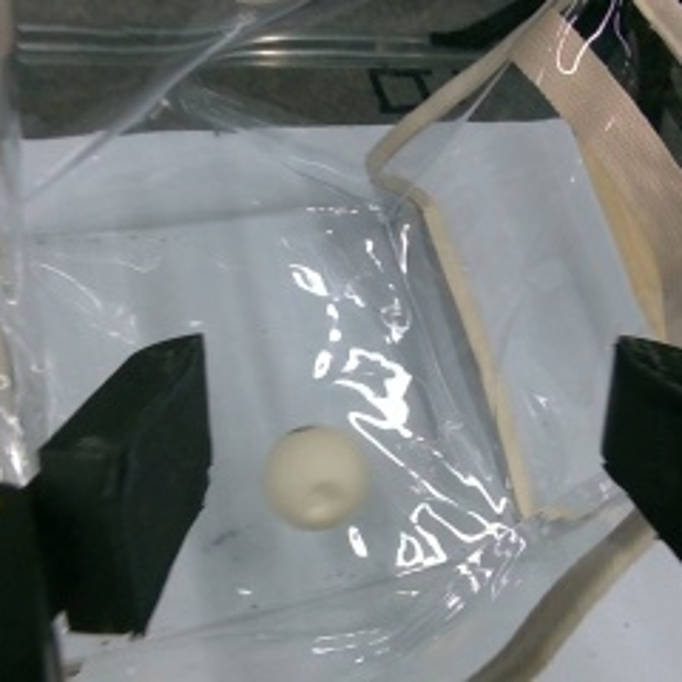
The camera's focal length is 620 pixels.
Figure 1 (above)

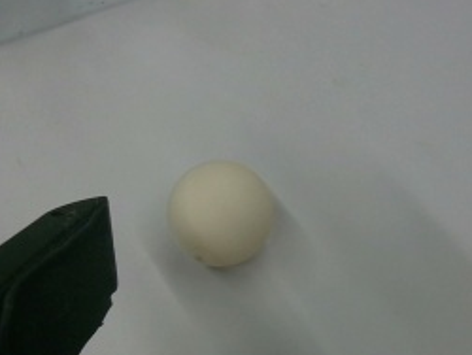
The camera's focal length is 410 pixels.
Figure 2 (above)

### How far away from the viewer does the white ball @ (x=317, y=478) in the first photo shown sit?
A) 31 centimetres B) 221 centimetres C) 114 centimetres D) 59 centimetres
A)

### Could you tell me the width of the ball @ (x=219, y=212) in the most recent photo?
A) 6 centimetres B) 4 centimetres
B)

